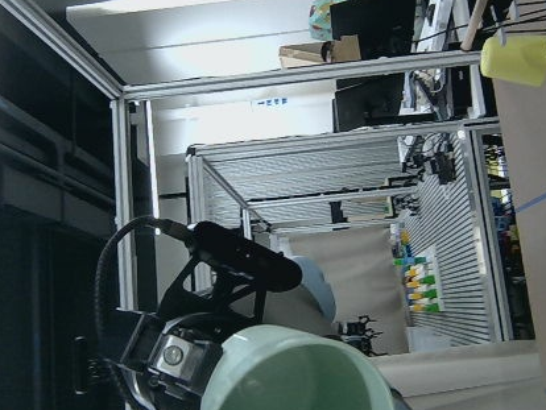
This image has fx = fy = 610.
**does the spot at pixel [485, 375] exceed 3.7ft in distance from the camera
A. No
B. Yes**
B. Yes

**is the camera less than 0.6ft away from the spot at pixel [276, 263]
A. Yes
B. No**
B. No

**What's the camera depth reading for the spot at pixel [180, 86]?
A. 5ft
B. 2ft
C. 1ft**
A. 5ft

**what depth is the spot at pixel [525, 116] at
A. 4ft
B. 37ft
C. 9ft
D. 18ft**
A. 4ft

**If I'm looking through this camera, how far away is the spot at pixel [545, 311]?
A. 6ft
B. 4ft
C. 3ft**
B. 4ft

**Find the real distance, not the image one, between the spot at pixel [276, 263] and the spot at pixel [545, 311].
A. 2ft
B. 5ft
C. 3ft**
C. 3ft

